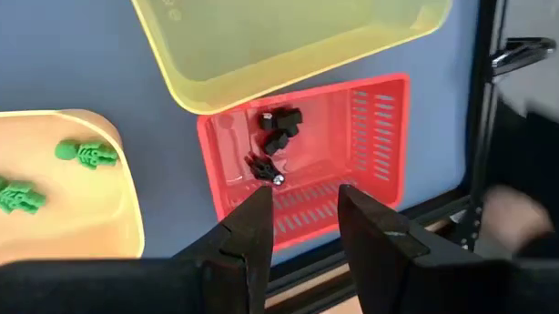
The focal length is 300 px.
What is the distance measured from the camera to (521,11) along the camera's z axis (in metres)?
0.30

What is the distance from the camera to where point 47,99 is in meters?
0.18

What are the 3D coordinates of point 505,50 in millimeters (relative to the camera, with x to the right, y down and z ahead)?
(225, -106, 292)

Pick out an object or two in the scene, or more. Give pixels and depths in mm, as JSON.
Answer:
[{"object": "red tray", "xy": [308, 152], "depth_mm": 266}]

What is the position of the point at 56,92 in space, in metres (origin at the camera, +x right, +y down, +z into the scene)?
(-0.139, -0.040, 0.182)

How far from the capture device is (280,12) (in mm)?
216

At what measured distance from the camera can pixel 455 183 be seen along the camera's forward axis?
361 mm

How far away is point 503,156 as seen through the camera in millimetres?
355

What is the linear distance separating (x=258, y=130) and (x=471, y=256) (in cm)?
19.4

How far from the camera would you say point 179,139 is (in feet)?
0.72

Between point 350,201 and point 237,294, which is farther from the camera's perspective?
point 350,201

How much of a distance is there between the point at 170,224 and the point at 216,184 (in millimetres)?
83

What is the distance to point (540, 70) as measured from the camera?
344mm

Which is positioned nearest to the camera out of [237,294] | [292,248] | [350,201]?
[237,294]

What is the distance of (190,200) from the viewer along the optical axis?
240mm

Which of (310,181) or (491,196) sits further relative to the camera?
(491,196)

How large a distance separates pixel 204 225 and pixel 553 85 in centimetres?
43.2

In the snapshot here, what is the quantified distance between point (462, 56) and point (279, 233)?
0.26m
